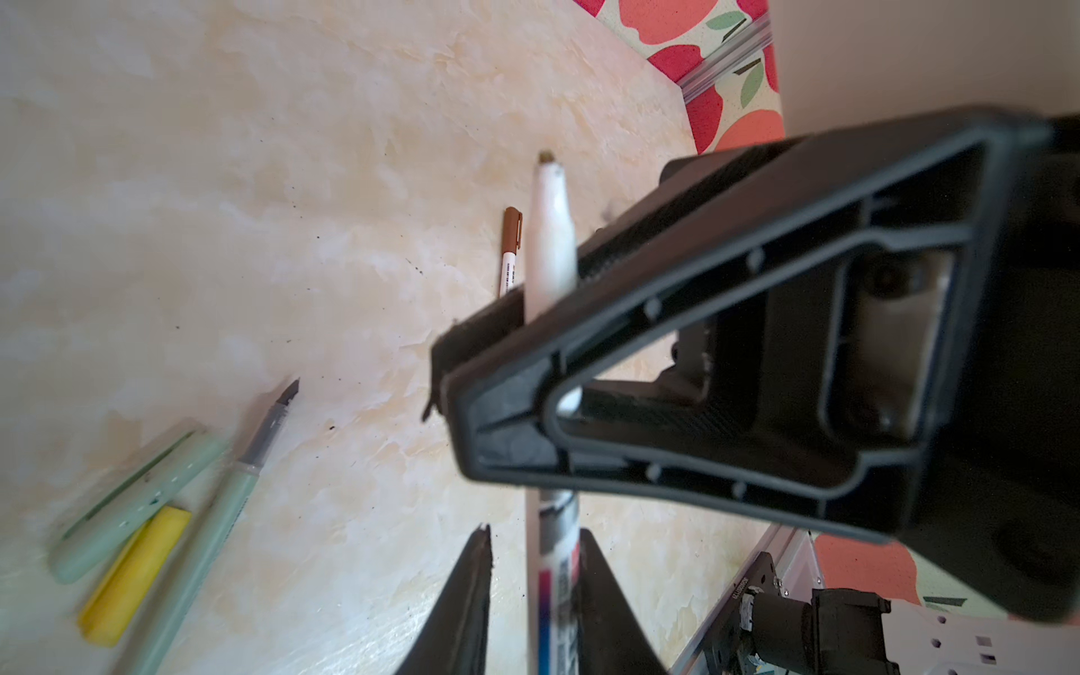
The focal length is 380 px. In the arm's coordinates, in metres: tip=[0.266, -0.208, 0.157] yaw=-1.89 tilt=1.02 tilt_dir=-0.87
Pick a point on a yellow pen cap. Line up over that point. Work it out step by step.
Yellow pen cap: pixel (107, 615)
Where the gripper would land: (347, 511)
Error right in the image ≈ -0.079 m
Error up in the image ≈ -0.027 m
Image right, in the arm's axes = (cos(yaw), sin(yaw)) = (cos(-1.89), sin(-1.89)) = (-0.314, -0.949)
Image up, in the arm's axes = (-sin(yaw), cos(yaw)) = (0.949, -0.314)
Move = error right · image right + error up · image up = -0.079 · (-0.314, -0.949) + (-0.027) · (0.949, -0.314) = (-0.001, 0.083) m
New position = tip + move = (0.266, -0.208) + (-0.001, 0.083) = (0.265, -0.125) m
Distance to move = √((-0.001)² + 0.083²) = 0.083 m
Already lined up (within 0.02 m)? 0.083 ≥ 0.02, so no
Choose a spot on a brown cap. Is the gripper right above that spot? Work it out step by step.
Brown cap: pixel (512, 216)
Where the gripper would land: (347, 511)
Error right in the image ≈ 0.096 m
Error up in the image ≈ 0.208 m
Image right, in the arm's axes = (cos(yaw), sin(yaw)) = (cos(-1.89), sin(-1.89)) = (-0.314, -0.949)
Image up, in the arm's axes = (-sin(yaw), cos(yaw)) = (0.949, -0.314)
Move = error right · image right + error up · image up = 0.096 · (-0.314, -0.949) + 0.208 · (0.949, -0.314) = (0.167, -0.156) m
New position = tip + move = (0.266, -0.208) + (0.167, -0.156) = (0.433, -0.364) m
Distance to move = √(0.167² + (-0.156)²) = 0.229 m
Lined up (within 0.02 m)? 0.229 ≥ 0.02, so no
